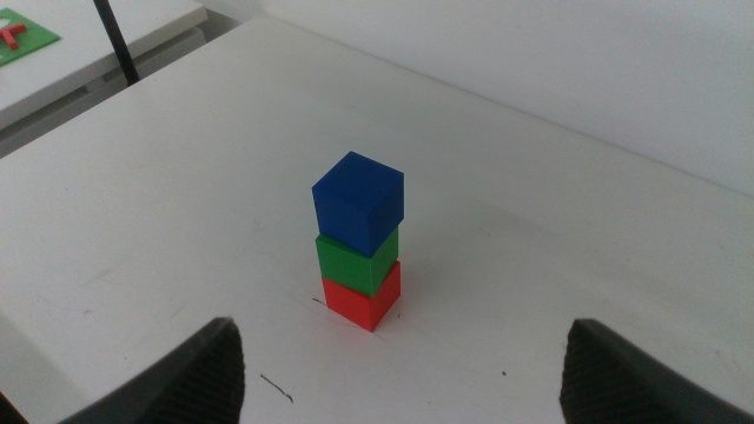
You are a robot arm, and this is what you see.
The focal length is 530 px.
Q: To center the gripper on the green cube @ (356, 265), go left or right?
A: left
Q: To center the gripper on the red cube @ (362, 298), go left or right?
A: left
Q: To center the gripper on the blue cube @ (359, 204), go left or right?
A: left
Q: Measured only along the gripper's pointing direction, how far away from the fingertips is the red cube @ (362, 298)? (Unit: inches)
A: 11.7
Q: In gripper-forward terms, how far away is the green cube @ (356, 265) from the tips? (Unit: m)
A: 0.279
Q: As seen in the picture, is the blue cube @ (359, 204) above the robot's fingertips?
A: yes
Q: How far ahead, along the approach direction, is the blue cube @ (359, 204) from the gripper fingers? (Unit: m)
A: 0.253
